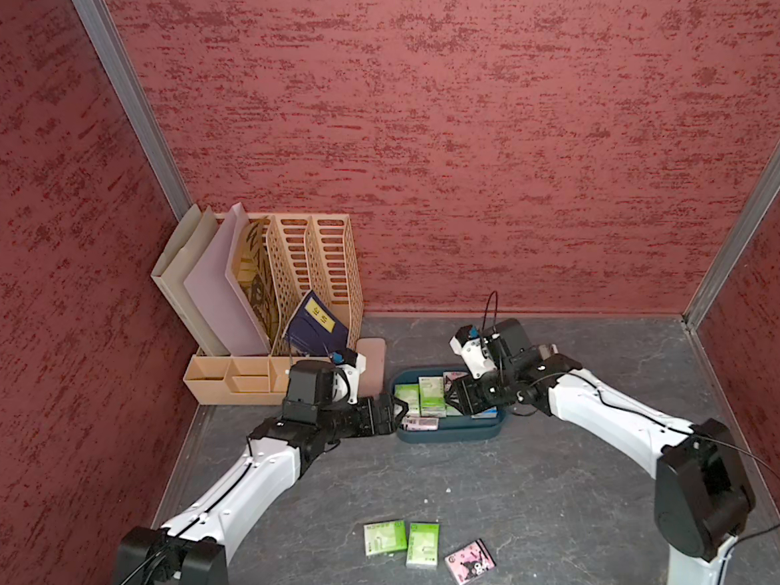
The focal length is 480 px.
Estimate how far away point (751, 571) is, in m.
0.847
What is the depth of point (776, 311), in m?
0.977
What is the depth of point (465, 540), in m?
0.874
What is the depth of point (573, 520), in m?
0.902
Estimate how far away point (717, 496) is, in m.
0.522
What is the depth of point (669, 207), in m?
1.032
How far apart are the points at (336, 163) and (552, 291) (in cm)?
59.5
